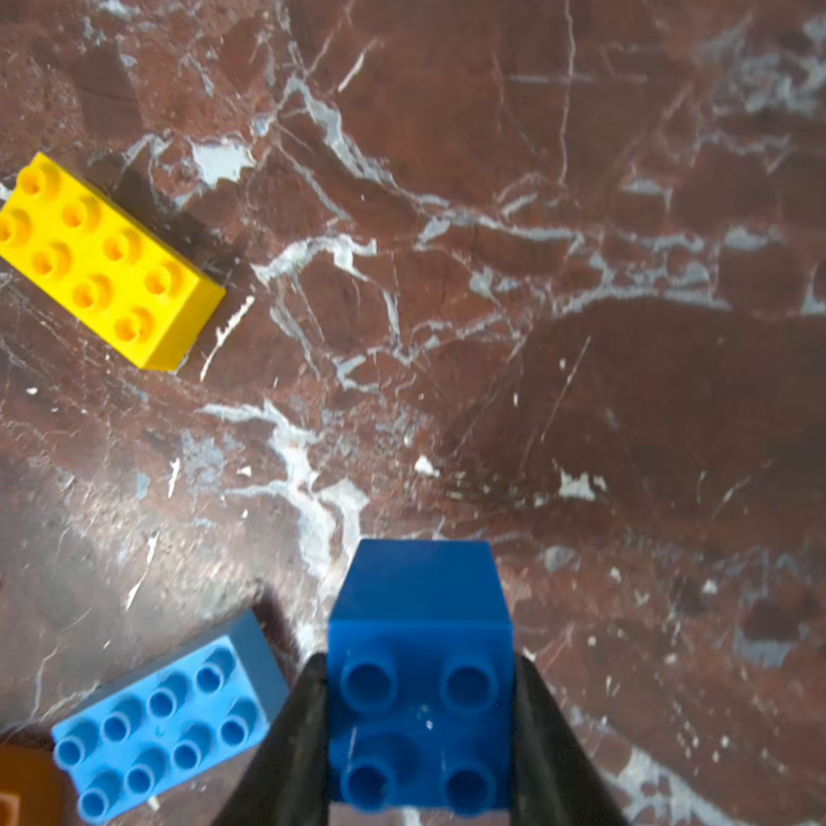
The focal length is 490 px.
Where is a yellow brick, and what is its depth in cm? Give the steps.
Location: (63, 235)
Endpoints: (68, 309), (136, 222)
Apparent span = √((136 - 68)² + (309 - 222)²) = 110 px
Physical span ≈ 3.2 cm
Distance = focal length × physical span / apparent span = 490 × 3.2 / 110 = 14.3 cm
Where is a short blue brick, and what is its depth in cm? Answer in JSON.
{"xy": [193, 708], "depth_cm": 14.9}
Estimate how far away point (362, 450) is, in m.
0.164
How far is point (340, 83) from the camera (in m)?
0.164
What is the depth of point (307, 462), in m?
0.165
